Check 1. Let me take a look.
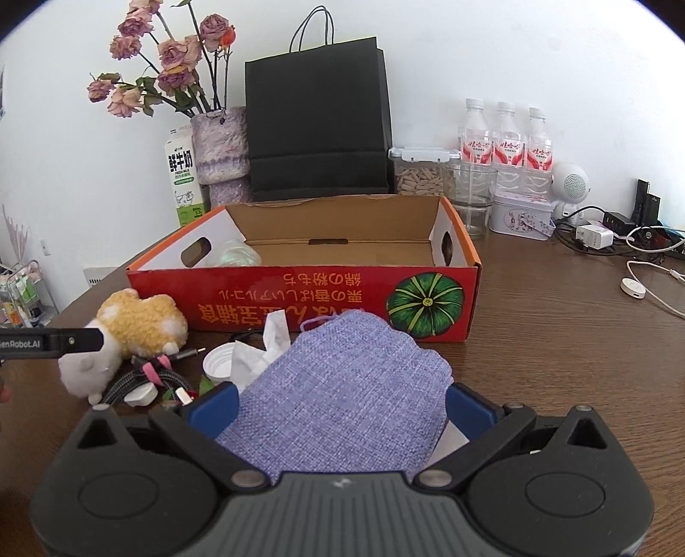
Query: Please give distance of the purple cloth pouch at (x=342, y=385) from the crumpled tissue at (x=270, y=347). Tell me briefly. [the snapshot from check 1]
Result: Straight line: 5.9 centimeters.
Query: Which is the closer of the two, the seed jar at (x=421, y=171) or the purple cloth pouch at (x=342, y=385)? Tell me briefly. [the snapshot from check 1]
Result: Looks like the purple cloth pouch.
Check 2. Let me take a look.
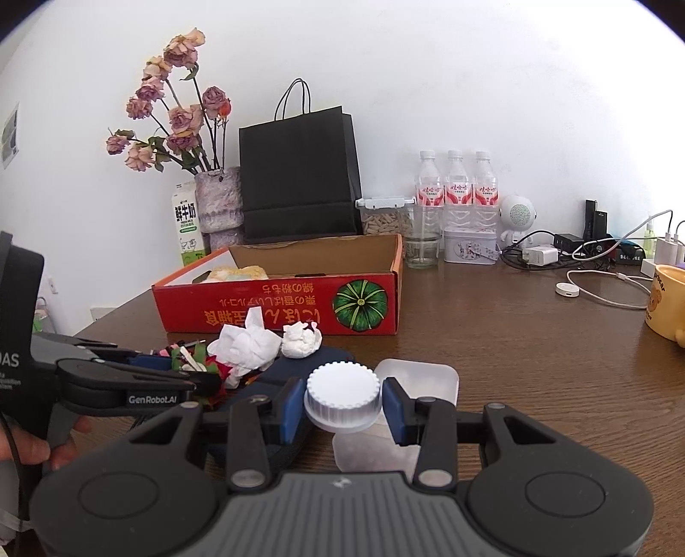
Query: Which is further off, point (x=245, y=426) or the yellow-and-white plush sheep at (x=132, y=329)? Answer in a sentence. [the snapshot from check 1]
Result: The yellow-and-white plush sheep at (x=132, y=329) is further.
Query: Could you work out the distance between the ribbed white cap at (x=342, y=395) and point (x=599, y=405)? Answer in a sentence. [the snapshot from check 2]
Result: That's roughly 22.6 centimeters.
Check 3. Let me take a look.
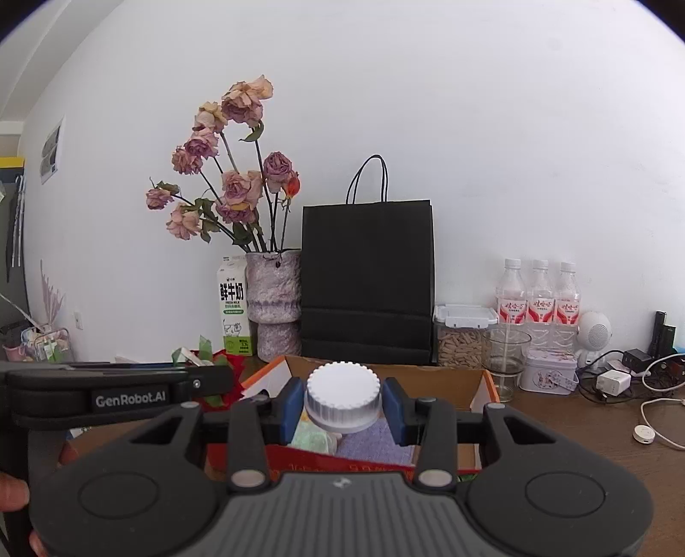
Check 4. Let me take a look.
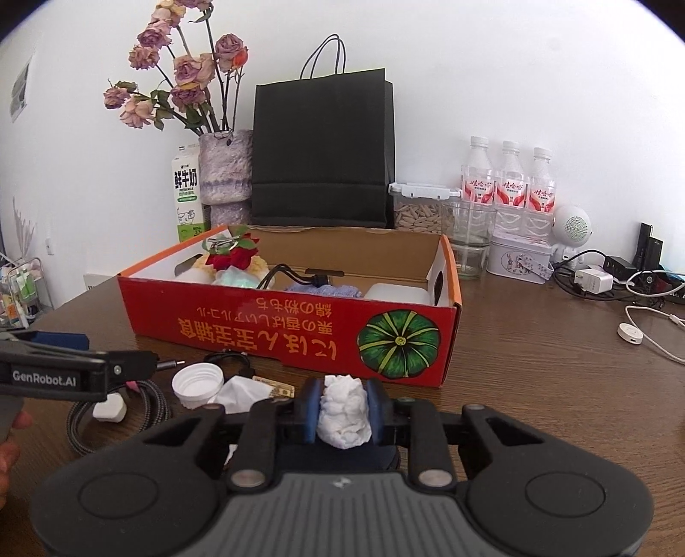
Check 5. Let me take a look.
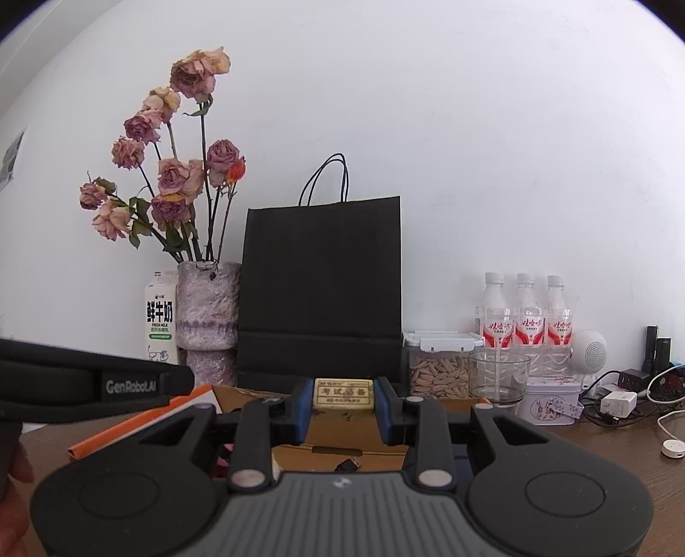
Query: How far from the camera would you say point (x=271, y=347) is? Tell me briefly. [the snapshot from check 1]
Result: Depth: 19.6 centimeters.
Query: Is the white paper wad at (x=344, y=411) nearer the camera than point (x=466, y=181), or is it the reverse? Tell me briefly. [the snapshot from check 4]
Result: Closer: the white paper wad at (x=344, y=411)
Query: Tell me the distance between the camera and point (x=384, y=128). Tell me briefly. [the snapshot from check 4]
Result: Looks like 43.9 centimeters.
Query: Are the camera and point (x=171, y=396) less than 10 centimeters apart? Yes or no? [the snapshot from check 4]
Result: No
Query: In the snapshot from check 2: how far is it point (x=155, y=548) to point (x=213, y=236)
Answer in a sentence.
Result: I get 77.2 centimeters.
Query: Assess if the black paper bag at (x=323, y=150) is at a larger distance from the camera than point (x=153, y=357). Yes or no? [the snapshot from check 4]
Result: Yes
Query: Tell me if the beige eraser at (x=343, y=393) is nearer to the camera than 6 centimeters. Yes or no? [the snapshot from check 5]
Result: No
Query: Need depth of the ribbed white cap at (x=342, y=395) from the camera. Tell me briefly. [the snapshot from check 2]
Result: Depth: 13.4 centimeters.
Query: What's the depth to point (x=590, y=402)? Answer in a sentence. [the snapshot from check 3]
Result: I'd estimate 41.1 centimeters.
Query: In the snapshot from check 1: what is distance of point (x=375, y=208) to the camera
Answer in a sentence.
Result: That's 42.3 centimeters.
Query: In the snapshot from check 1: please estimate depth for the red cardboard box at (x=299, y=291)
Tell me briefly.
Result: Around 24.6 centimeters.
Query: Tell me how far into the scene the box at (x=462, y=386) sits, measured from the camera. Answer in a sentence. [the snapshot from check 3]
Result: The box at (x=462, y=386) sits about 44.8 centimeters away.
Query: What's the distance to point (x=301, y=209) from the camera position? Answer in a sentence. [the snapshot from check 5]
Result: That's 47.5 centimeters.
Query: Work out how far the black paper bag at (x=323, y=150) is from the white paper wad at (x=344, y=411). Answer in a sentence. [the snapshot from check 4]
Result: The distance is about 48.7 centimeters.
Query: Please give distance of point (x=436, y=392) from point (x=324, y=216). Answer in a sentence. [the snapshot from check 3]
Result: The distance is about 37.3 centimeters.
